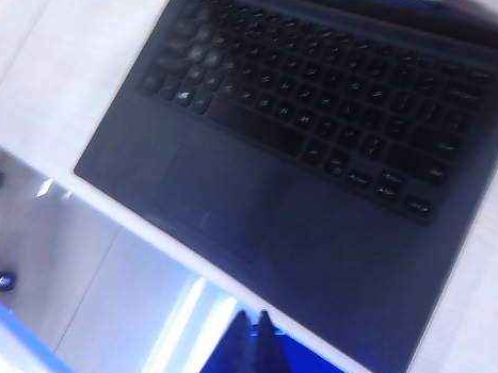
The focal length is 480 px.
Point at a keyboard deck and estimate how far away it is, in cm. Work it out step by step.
Location: (373, 114)
Opposite edges: (285, 154), (338, 30)
Size in pixels = sqrt((338 - 285)^2 + (154 - 30)^2) = 135 px
Actual size: about 10.2 cm
Depth = focal length * actual size / size in pixels = 480 * 10.2 / 135 = 36.3 cm
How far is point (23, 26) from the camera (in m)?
0.553
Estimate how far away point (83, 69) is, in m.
0.487
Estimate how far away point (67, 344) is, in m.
1.304
